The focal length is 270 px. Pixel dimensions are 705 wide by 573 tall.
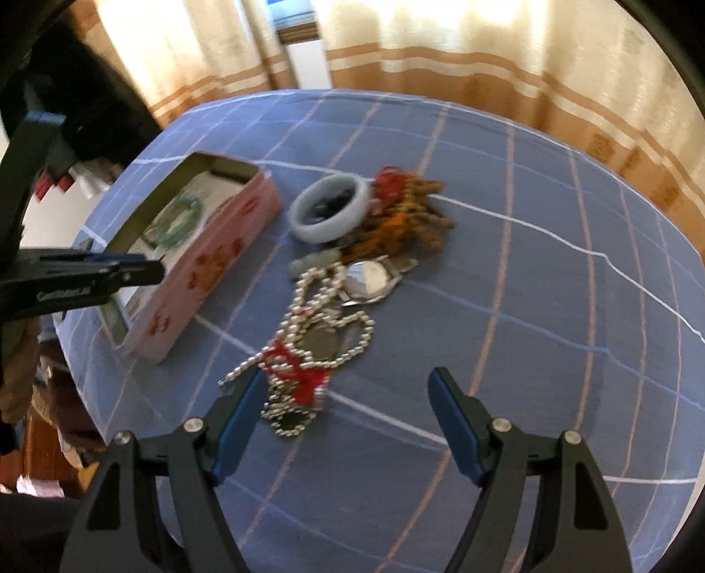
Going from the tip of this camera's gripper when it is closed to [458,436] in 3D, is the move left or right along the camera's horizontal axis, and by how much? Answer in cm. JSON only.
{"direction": "right", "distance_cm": 3.6}

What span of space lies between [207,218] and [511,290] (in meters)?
0.292

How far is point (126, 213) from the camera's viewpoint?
30.8 cm

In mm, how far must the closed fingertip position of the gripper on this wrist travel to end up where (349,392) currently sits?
40

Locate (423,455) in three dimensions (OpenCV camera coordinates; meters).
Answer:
(0.048, 0.093, 0.138)

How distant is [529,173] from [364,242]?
0.676ft

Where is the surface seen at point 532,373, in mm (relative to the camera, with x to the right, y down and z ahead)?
(126, 49, 144)

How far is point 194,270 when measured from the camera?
189 mm

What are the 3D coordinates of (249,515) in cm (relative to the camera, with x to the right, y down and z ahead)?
(-6.6, 14.9, 13.4)

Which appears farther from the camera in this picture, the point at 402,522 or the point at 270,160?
the point at 270,160

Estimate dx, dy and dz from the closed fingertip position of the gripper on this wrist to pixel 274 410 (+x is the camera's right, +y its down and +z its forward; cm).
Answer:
(-4.6, 3.4, 3.0)

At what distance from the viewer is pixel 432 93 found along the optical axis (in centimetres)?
50.2

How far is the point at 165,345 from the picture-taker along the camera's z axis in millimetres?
191

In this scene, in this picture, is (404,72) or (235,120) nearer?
(235,120)

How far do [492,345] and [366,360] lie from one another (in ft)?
0.280

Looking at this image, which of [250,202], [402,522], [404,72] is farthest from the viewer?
[404,72]

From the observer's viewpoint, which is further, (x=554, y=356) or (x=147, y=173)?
(x=147, y=173)

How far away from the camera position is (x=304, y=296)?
190 millimetres

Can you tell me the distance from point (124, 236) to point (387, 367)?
31.3 cm

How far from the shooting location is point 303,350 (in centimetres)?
17.2

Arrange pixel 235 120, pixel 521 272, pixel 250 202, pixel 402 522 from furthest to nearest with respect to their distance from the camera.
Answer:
pixel 235 120 → pixel 250 202 → pixel 521 272 → pixel 402 522

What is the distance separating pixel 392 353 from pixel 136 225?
310 millimetres

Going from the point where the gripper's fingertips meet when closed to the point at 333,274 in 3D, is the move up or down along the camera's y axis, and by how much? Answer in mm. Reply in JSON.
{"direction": "up", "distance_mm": 55}

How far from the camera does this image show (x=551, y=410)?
130 millimetres

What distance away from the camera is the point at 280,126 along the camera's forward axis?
1.011ft

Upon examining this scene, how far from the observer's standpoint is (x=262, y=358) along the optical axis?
175 millimetres

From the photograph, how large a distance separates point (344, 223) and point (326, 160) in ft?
0.388
